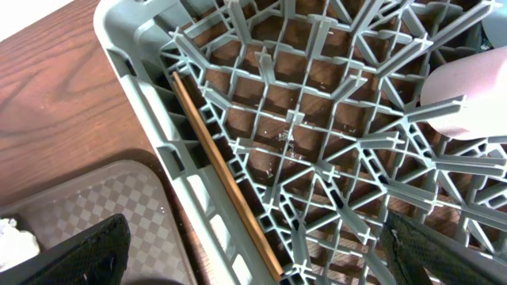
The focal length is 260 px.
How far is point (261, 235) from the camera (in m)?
0.263
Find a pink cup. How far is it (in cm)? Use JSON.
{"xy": [467, 100], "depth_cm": 19.0}
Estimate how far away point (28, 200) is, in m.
0.325
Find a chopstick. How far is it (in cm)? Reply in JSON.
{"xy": [222, 178], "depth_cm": 27.3}
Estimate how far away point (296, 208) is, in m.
0.276
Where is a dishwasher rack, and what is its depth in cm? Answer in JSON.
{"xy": [318, 119], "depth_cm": 28.2}
